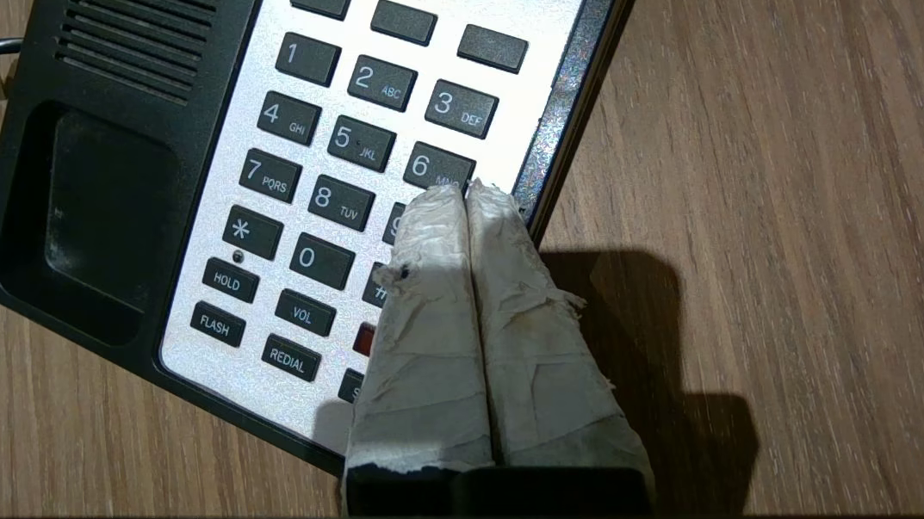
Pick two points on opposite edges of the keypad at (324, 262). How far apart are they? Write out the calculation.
True size ≈ 1.4 cm
Opposite edges: (294, 250), (349, 272)
Size in the image = √((349 - 294)² + (272 - 250)²) = 59 px
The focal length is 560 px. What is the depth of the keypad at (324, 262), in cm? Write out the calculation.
Distance from the camera = focal length × true size / size in the image = 560 × 1.4 / 59 = 13.3 cm
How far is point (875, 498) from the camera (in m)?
0.14
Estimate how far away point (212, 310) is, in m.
0.14
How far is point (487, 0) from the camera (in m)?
0.12
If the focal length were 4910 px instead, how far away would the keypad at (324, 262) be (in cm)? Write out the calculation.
Distance from the camera = focal length × true size / size in the image = 4910 × 1.4 / 59 = 116.5 cm
